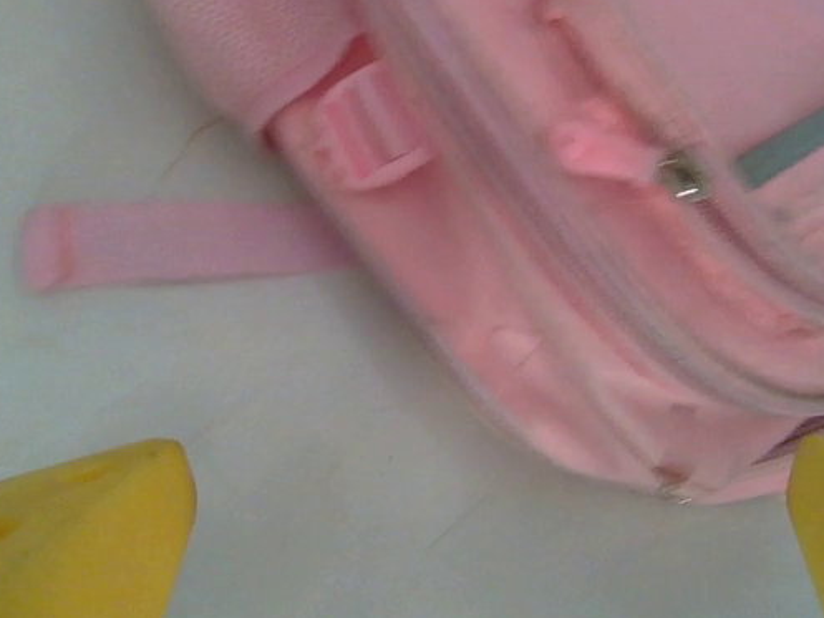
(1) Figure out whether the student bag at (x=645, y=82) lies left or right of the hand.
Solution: right
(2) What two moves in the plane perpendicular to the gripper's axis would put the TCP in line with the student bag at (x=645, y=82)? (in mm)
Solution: 44 mm right / 30 mm up
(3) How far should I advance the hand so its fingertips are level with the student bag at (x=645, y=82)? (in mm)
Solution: 113 mm
